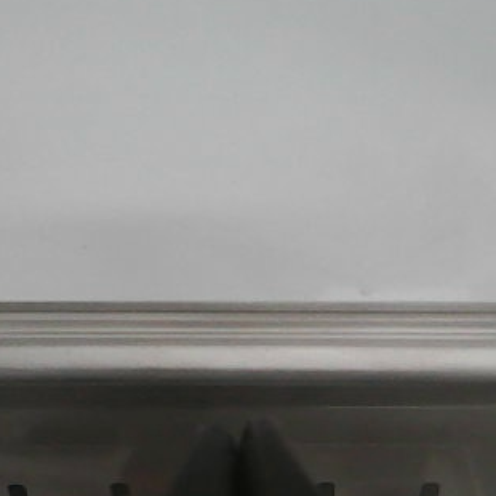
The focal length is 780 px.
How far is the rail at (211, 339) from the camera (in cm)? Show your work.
Real size ~ 1.6 cm
Edge pixels: (211, 311), (211, 375)
Apparent size = 375 - 311 = 64 px
Depth = focal length * real size / apparent size = 780 * 1.6 / 64 = 19.5 cm
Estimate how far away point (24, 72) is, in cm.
20.5
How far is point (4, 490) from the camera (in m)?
0.317
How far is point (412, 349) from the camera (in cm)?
19.2
